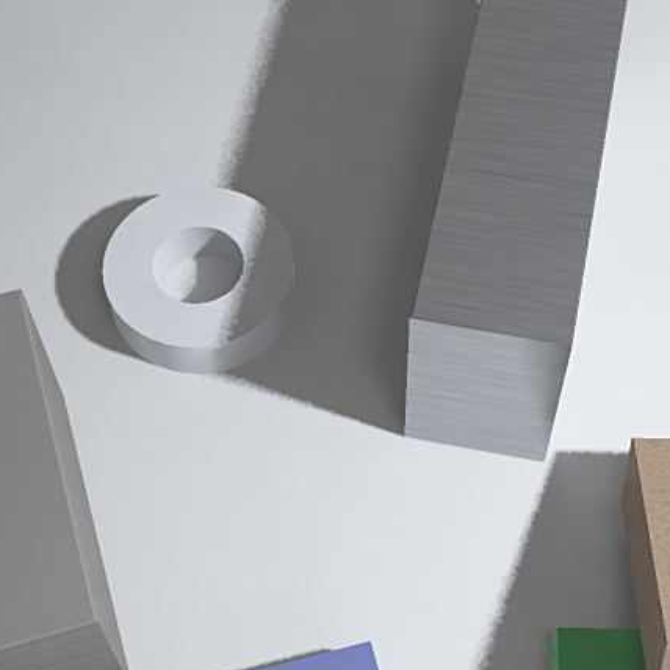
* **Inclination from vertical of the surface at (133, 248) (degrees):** 90
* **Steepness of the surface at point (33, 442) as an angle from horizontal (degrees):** 0
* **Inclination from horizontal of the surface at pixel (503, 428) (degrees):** 90
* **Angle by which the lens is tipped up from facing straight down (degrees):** 30
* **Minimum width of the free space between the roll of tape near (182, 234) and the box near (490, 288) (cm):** 4.9
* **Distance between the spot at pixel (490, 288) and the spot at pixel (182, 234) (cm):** 13.7
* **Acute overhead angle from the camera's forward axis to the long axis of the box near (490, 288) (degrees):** 14
